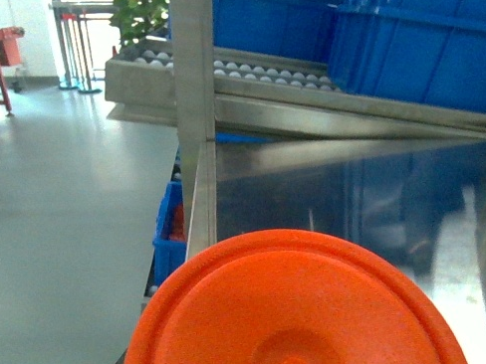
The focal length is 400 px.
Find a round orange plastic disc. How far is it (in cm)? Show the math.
Pixel: (286, 348)
Edge pixels: (129, 346), (458, 346)
Apparent span = 458 - 129 = 329 px
Real span ~ 5.3 cm
Depth = focal length * real span / apparent span = 400 * 5.3 / 329 = 6.4 cm
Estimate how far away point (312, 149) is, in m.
0.679
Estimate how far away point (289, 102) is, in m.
0.739
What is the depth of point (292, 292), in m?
0.065
